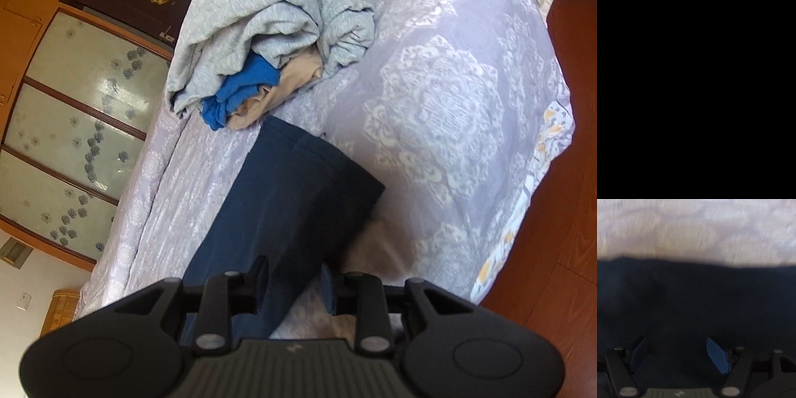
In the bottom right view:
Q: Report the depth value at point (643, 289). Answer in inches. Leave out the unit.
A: 6.5
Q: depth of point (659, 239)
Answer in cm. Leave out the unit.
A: 27.2
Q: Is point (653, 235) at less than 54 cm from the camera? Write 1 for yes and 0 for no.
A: 1
